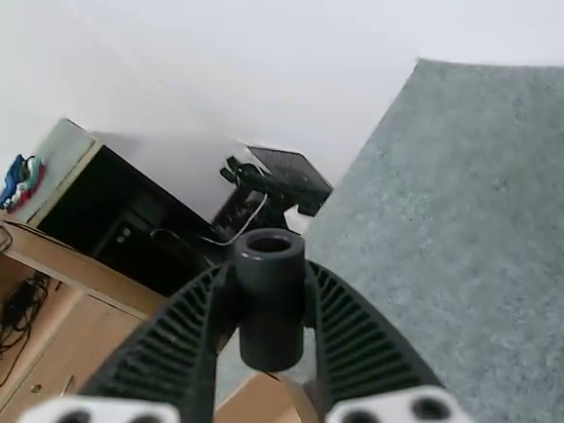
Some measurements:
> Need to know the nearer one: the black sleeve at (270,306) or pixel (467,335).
The black sleeve at (270,306)
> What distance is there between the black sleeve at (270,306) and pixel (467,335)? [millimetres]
Roughly 300 mm
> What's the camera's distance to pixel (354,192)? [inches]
Roughly 20.5 in
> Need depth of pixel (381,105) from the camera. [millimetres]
Roughly 656 mm
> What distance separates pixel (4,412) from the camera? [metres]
Roughly 0.953 m
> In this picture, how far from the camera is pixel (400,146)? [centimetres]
Roughly 50.7 cm
